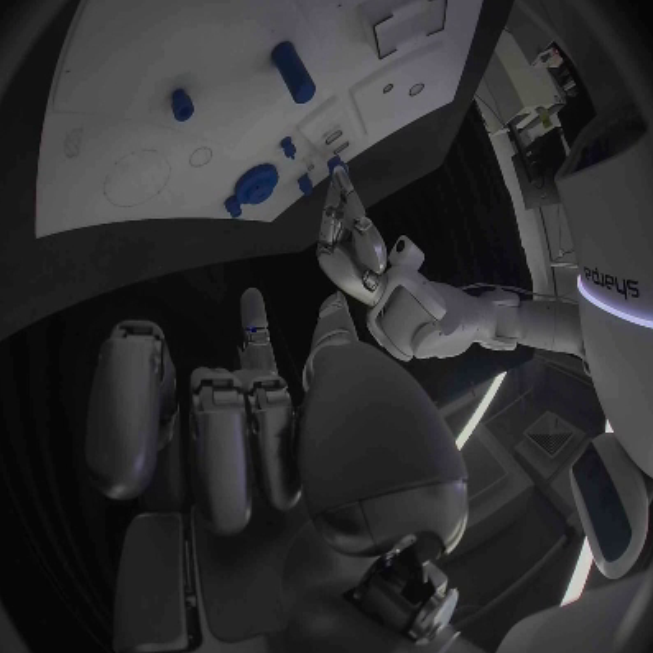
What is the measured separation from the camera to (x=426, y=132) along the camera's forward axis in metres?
0.365

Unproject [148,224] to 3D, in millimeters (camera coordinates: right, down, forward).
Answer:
(-205, -102, 197)

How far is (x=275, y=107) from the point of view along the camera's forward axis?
0.559 feet

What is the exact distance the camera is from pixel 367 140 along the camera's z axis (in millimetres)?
314

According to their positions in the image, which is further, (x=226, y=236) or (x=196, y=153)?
(x=226, y=236)

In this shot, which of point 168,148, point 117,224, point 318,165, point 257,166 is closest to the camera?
point 168,148

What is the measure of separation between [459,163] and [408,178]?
1077 millimetres

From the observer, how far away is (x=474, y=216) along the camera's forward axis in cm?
128.5

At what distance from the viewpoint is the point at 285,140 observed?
0.222 meters

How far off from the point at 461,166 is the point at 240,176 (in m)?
1.663

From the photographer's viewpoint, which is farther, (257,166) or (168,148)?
(257,166)

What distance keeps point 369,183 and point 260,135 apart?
0.396 m

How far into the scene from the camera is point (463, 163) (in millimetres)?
1262

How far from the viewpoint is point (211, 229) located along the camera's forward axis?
31.6 cm

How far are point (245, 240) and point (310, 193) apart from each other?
19.4 cm

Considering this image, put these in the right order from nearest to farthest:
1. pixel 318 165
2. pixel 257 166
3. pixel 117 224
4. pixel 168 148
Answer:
pixel 168 148 → pixel 117 224 → pixel 257 166 → pixel 318 165

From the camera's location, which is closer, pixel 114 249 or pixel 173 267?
pixel 114 249

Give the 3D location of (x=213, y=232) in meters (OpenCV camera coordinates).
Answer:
(-0.186, -0.130, 0.327)

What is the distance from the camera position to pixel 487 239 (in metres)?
1.258

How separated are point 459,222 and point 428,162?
100.5 cm

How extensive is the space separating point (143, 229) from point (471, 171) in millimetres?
1798

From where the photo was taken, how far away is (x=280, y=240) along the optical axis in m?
0.608

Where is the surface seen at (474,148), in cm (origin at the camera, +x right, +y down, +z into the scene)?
(105.7, -101.0, 119.9)
